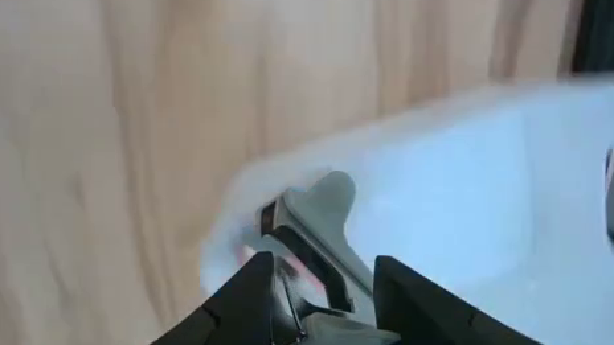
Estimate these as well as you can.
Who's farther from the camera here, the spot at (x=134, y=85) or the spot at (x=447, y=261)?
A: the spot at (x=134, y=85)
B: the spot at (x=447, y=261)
B: the spot at (x=447, y=261)
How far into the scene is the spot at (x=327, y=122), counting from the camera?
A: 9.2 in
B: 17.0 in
A: 9.2 in
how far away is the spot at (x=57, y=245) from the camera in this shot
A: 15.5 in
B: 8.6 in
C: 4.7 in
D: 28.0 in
B: 8.6 in
